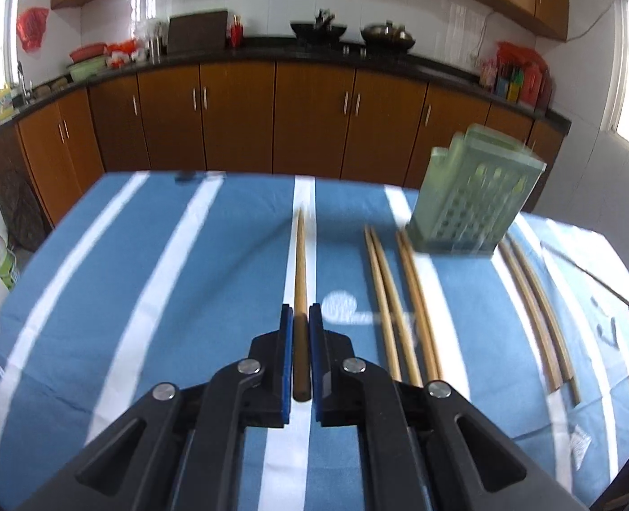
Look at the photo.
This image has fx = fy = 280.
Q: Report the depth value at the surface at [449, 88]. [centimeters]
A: It's 109.0 centimeters away.
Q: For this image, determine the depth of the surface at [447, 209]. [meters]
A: Estimated at 0.258 meters.
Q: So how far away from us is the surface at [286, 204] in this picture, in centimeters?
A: Approximately 33.6 centimeters.
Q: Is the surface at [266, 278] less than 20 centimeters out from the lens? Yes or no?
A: No
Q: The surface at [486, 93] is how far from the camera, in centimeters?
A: The surface at [486, 93] sits about 113.5 centimeters away.
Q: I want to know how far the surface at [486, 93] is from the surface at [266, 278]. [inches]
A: I get 64.6 inches.
